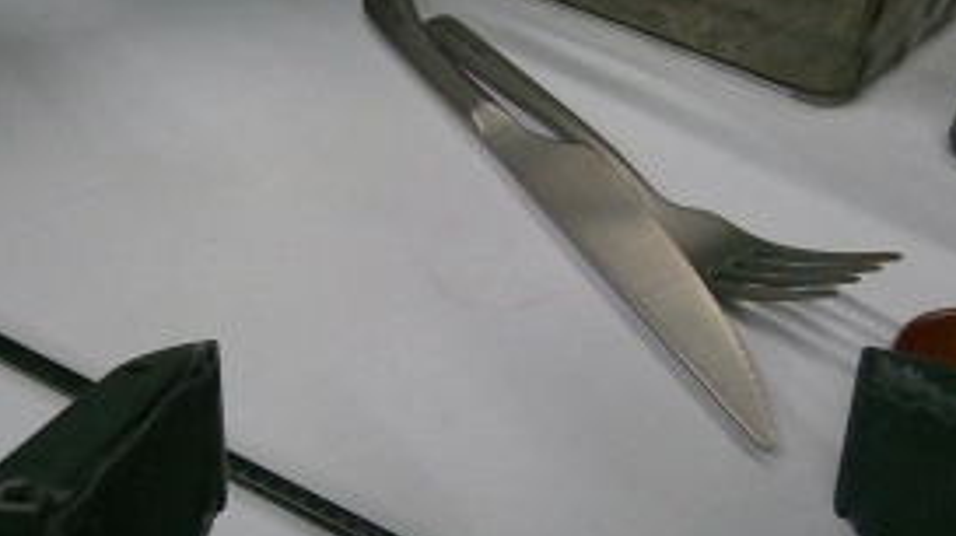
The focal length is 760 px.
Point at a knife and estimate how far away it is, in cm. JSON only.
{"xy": [586, 197], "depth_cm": 19.2}
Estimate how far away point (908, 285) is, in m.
0.16
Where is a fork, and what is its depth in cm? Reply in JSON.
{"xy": [751, 268], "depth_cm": 17.0}
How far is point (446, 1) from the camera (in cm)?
28.6
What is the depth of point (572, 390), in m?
0.16
